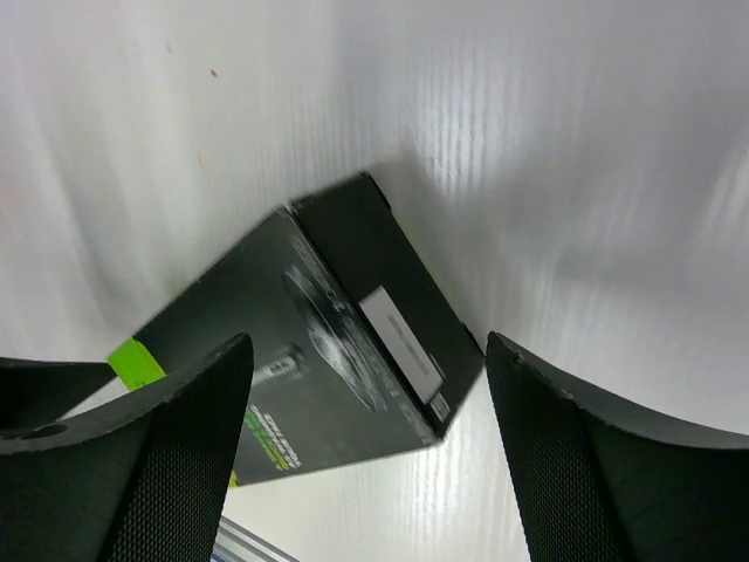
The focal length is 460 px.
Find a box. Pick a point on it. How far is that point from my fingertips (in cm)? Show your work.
Where the fingertips would meet: pixel (366, 346), depth ~ 14.9 cm
Box: pixel (368, 362), depth ~ 15.3 cm
Forward = object depth - fingertip depth = 15.3 - 14.9 = 0.4 cm
Right of the fingertips ~ 0.0 cm
Down from the fingertips ~ 0.6 cm
Total distance = sqrt(forward**2 + right**2 + down**2) = sqrt(0.4**2 + 0.0**2 + 0.6**2) = 0.7 cm
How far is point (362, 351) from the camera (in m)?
0.152
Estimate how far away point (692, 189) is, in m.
0.136
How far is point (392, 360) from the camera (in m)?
0.151
